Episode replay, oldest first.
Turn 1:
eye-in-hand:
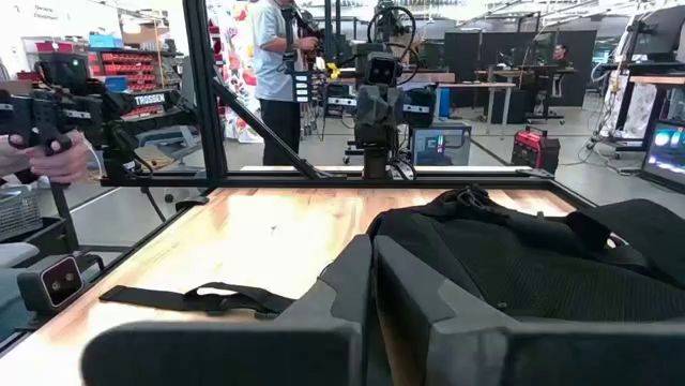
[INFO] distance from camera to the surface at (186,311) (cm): 38
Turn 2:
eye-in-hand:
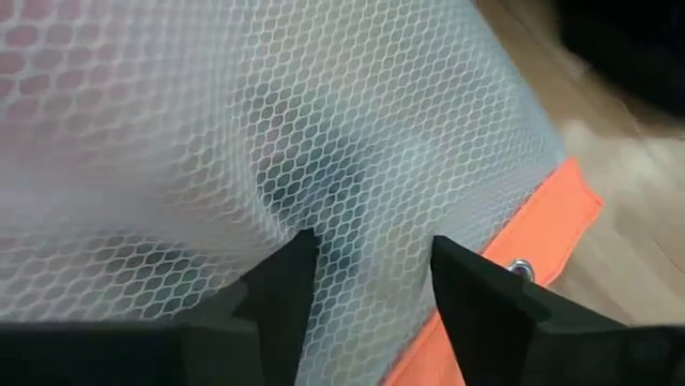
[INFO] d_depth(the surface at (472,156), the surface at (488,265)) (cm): 5
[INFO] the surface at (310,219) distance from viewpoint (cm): 11
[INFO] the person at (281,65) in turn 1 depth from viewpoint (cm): 230
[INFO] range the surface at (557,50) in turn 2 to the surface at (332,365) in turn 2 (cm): 16
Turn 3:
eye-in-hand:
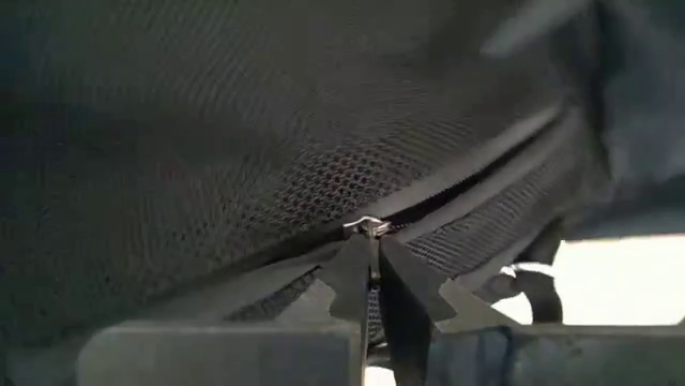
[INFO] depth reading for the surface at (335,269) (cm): 8
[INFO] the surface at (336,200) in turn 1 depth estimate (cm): 71
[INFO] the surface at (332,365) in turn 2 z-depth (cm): 10
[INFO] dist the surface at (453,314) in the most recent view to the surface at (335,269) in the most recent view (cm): 3
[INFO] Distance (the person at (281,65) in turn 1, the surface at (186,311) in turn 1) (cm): 217
